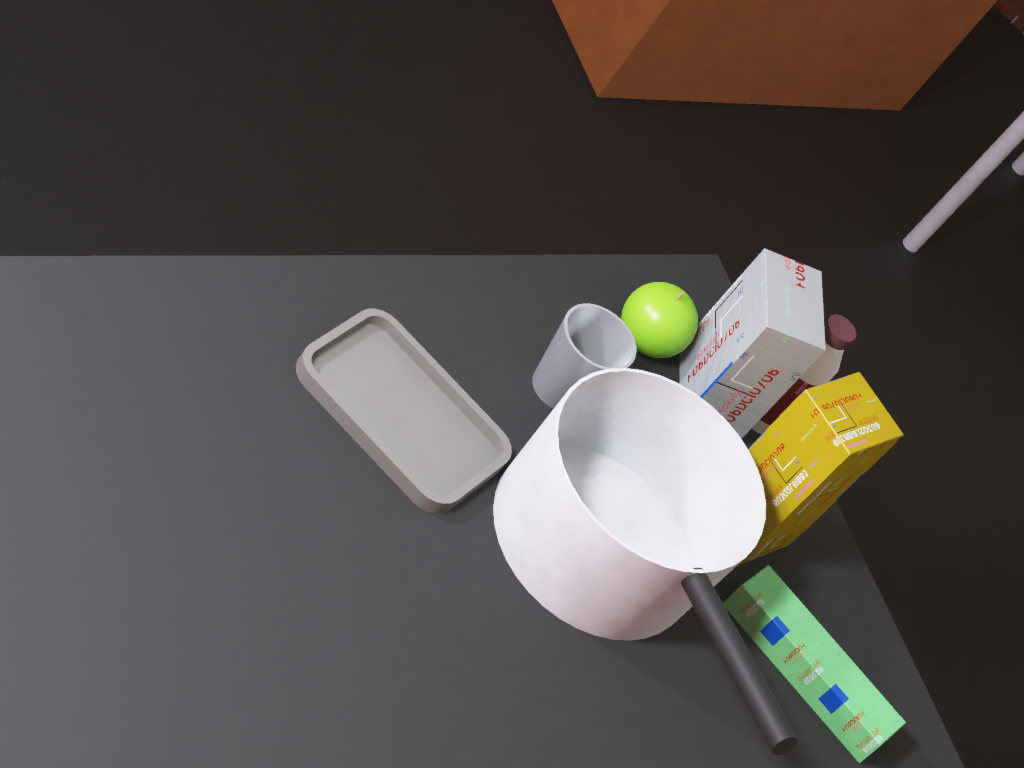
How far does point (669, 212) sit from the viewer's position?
3.582 m

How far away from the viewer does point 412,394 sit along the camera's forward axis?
2.074 meters

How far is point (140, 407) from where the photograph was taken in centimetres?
193.0

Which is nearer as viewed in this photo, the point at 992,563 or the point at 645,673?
the point at 645,673

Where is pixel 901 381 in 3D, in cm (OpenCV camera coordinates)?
(57.7, -0.4, 360.8)

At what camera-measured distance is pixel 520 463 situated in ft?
6.630

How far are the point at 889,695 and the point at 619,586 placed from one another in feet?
1.055

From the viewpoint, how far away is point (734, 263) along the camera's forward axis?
3584 mm

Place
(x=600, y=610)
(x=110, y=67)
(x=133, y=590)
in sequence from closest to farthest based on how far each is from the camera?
1. (x=133, y=590)
2. (x=600, y=610)
3. (x=110, y=67)

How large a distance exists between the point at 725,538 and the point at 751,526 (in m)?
0.043

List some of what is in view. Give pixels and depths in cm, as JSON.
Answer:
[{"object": "pot", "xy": [650, 501], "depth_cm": 213.3}, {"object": "cup", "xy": [582, 350], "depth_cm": 216.4}]

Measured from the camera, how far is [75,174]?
306.8 centimetres

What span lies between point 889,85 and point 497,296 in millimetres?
1884

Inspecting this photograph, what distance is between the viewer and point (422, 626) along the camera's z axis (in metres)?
1.936

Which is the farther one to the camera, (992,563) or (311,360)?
(992,563)

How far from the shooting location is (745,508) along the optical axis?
6.744ft

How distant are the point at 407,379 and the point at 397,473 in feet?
0.360

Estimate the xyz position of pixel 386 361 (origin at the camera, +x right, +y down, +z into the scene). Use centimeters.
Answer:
(-10.7, -1.9, 208.3)
